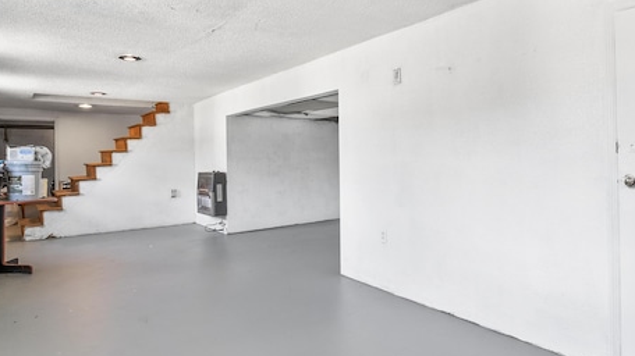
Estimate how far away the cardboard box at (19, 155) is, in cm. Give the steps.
Opposite edges: (6, 154), (35, 154)
True size ≈ 29.6 cm
Size in pixels = 35 - 6 = 29 px
Focal length ≈ 420 px
Depth = focal length * true size / size in pixels = 420 * 29.6 / 29 = 428.7 cm
